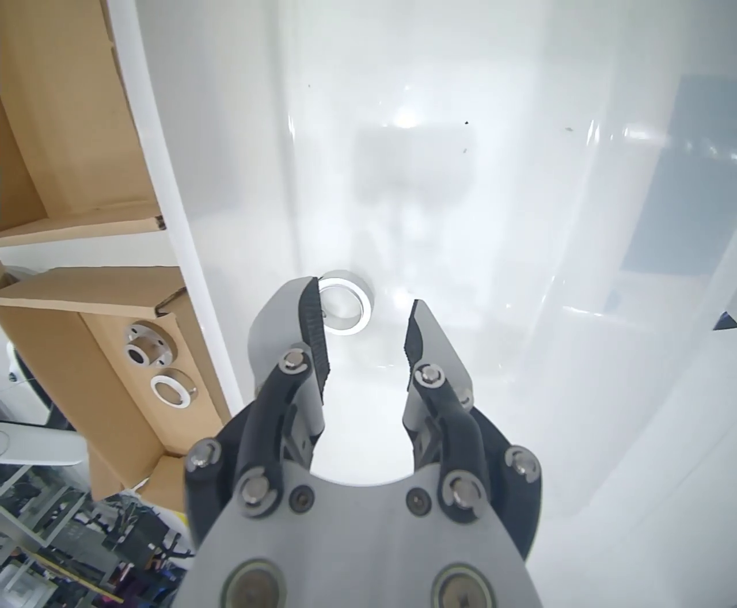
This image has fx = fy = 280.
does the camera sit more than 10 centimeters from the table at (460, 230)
yes
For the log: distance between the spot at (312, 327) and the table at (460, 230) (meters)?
~0.117 meters
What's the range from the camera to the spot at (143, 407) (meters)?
~0.356 meters
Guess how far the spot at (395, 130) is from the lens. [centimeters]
~15.3 centimeters
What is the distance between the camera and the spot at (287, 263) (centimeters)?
~20.8 centimeters
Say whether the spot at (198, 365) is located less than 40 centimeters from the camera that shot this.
yes
